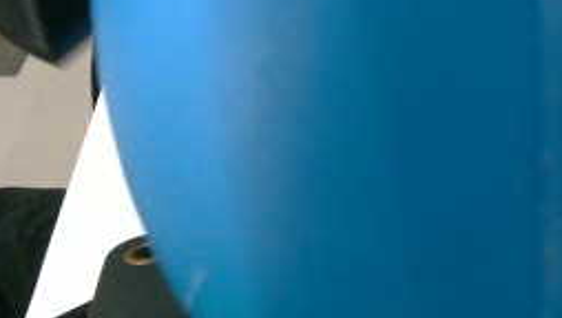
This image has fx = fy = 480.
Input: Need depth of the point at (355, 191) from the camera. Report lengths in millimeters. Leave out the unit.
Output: 50
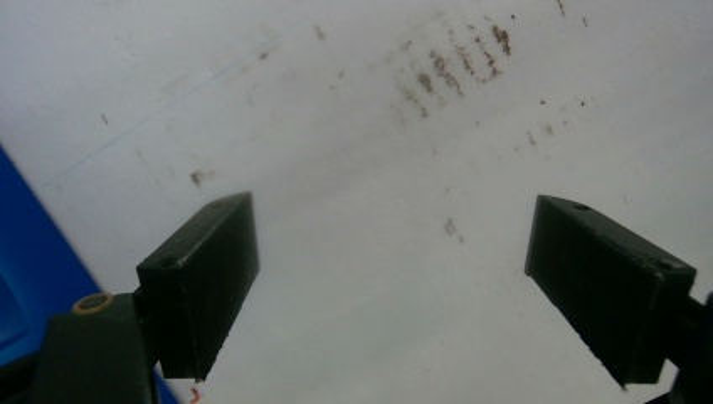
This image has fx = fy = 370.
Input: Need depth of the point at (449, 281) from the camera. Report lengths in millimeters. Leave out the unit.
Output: 213
